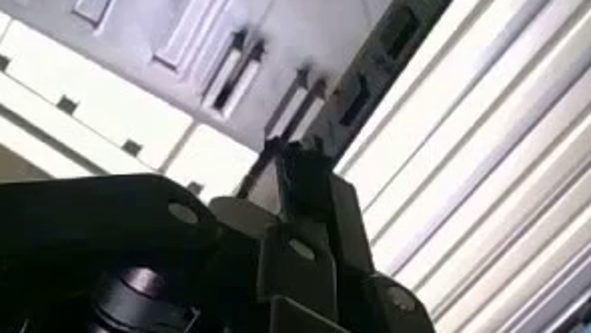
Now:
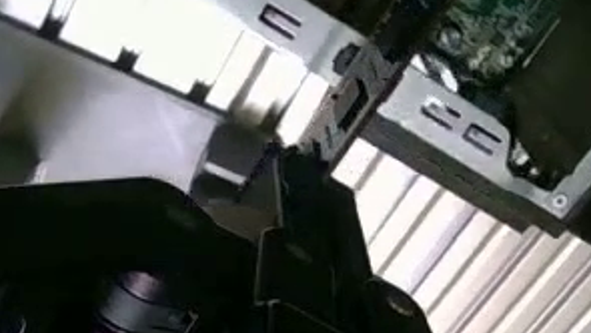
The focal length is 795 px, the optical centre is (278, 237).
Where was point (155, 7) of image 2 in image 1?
out of view
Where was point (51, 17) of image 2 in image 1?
out of view
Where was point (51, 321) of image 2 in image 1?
on the gripper
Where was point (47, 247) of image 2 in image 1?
on the gripper
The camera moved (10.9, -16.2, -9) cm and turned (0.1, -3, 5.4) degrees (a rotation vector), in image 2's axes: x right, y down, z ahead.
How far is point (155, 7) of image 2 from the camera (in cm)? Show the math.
Match in image 1: out of view, so can't triangulate
Depth ~ 38.5 cm
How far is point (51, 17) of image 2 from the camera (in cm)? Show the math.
Match in image 1: out of view, so can't triangulate
Depth ~ 38.8 cm
